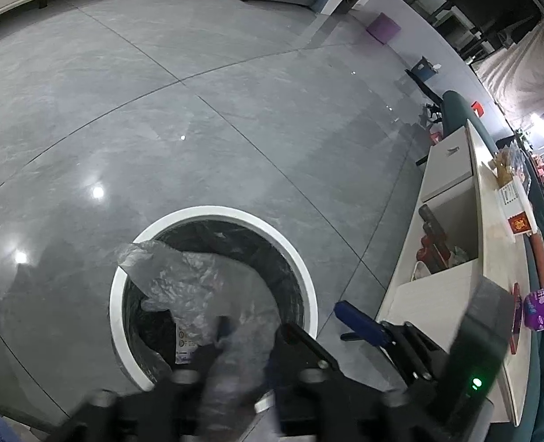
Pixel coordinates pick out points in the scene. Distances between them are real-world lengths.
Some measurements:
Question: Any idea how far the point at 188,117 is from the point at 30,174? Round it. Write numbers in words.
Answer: Forty-five centimetres.

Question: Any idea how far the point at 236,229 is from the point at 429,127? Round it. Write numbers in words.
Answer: Two hundred twenty-three centimetres.

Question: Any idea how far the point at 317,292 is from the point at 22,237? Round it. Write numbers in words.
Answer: Seventy centimetres.

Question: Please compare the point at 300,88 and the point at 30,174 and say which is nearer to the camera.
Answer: The point at 30,174.

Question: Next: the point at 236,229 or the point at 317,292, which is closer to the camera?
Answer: The point at 236,229.

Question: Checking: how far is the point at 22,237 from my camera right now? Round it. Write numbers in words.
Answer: Thirty-eight centimetres.

